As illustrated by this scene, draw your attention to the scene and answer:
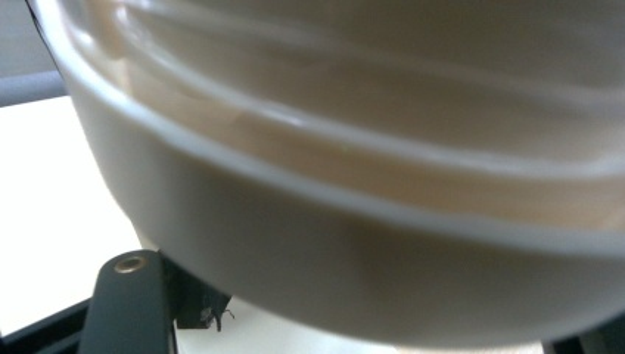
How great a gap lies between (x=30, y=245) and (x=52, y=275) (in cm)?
3.5

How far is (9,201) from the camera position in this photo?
0.251 m

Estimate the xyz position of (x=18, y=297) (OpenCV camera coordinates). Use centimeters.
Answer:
(-18.3, 7.4, 19.8)

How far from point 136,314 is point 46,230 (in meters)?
0.250

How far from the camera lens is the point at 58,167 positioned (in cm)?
28.2

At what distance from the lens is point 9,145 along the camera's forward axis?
11.71 inches

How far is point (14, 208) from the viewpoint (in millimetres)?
246

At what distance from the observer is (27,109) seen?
34.0cm

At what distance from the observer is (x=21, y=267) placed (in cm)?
21.2

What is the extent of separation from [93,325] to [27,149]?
342 millimetres

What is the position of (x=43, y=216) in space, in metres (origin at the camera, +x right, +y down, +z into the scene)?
(-0.207, 0.030, 0.243)

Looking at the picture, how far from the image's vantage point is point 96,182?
0.896 feet

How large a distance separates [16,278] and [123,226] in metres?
0.066

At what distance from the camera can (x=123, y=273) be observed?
2.29 inches

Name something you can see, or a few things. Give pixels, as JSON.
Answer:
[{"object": "lowest white cup", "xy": [369, 258]}]
